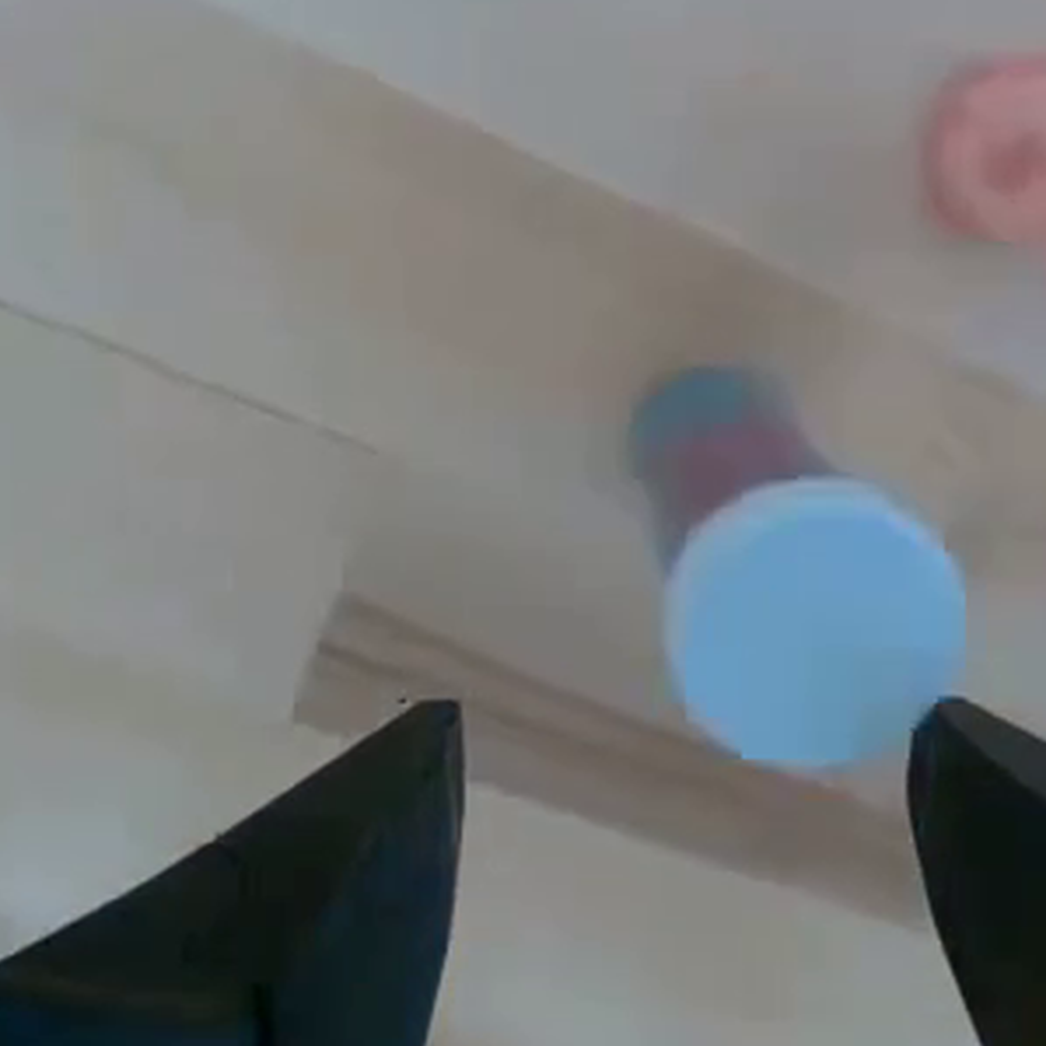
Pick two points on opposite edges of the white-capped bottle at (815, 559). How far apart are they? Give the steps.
Physical span ≈ 2.4 cm
Opposite edges: (666, 586), (939, 537)
Apparent span = √((939 - 666)² + (586 - 537)²) = 277 px
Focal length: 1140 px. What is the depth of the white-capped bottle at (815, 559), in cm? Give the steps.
Depth = focal length × physical span / apparent span = 1140 × 2.4 / 277 = 9.9 cm
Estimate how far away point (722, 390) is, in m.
0.156
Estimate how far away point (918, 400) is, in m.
0.158
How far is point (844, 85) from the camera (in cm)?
14.2
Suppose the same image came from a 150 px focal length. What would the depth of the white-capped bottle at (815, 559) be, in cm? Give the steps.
Depth = focal length × physical span / apparent span = 150 × 2.4 / 277 = 1.3 cm
